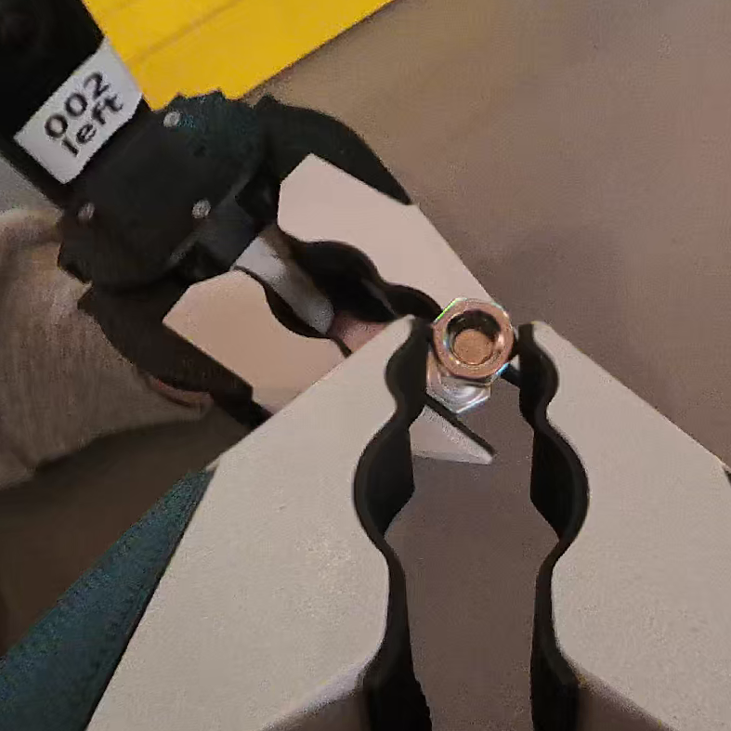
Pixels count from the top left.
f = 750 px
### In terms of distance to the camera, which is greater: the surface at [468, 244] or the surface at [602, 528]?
surface at [468, 244]

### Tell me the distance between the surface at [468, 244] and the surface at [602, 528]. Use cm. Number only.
27.1

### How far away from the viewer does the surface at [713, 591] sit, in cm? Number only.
7.3

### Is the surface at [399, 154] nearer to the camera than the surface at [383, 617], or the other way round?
surface at [383, 617]

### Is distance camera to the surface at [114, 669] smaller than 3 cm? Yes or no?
no

